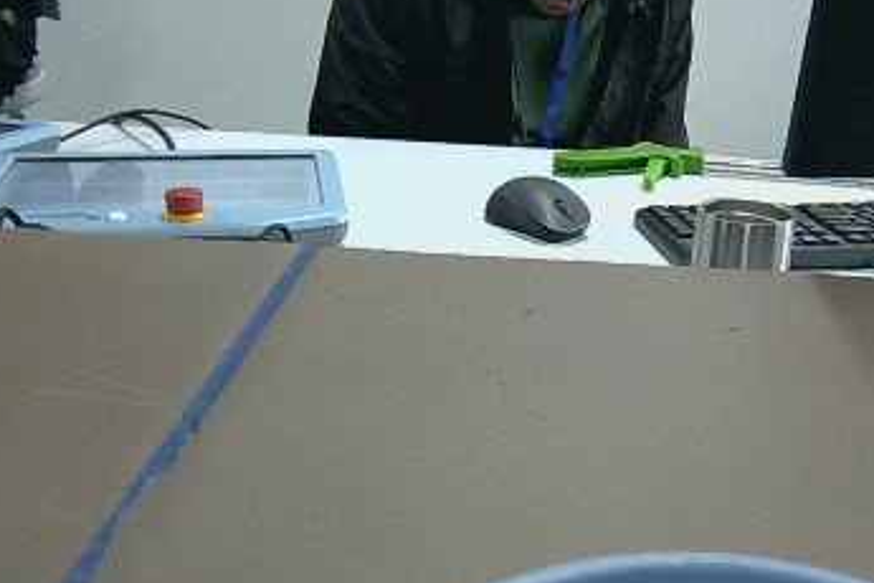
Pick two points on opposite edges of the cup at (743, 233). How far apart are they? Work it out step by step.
Real span ≈ 5.5 cm
Edge pixels: (695, 232), (792, 235)
Span in the image = sqrt((792 - 695)^2 + (235 - 232)^2) = 97 px
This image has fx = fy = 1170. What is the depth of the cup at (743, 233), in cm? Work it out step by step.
Depth = focal length * real span / span in the image = 1170 * 5.5 / 97 = 66.3 cm
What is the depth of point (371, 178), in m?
1.158
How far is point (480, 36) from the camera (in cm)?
144.3
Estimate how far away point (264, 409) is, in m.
0.466
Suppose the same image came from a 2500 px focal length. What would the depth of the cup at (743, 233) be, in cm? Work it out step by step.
Depth = focal length * real span / span in the image = 2500 * 5.5 / 97 = 141.8 cm
